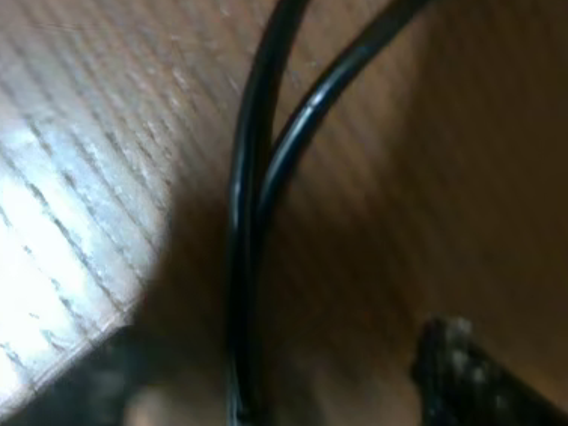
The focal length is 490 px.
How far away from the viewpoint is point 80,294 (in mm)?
92

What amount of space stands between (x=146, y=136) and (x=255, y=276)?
0.033m

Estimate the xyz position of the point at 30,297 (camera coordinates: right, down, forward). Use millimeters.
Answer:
(-48, 16, 91)

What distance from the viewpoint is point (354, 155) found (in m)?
0.091

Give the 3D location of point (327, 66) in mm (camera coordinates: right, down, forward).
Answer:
(8, -26, 86)

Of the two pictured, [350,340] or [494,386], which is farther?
[350,340]

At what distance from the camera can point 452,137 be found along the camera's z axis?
92 mm

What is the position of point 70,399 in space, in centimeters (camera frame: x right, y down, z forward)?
(-3.0, 2.6, 6.7)

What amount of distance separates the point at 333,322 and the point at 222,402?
29mm

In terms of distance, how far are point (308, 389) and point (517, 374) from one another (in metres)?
0.046

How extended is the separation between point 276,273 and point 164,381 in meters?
0.032

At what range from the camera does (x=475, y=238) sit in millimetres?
98

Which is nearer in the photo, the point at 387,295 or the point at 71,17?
the point at 71,17

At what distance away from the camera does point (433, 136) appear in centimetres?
9.2

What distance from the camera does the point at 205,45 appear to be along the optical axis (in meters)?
0.083

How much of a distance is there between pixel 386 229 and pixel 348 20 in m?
0.039

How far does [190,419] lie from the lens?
0.337ft

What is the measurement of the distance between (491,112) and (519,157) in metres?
0.011

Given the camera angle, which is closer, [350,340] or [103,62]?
[103,62]

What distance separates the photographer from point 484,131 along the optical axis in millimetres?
93

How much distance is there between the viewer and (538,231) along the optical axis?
0.327 feet
